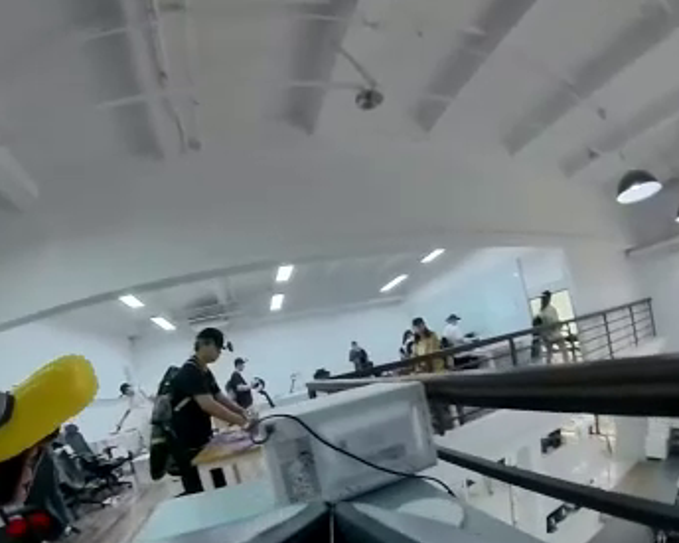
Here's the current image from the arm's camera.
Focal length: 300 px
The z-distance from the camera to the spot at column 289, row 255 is 9 ft.
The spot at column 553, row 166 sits 14 ft from the camera.
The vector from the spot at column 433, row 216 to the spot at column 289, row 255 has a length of 5 ft.
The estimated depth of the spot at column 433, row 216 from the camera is 11 ft.
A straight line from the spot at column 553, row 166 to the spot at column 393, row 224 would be 11 ft long.
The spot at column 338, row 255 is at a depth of 9 ft.
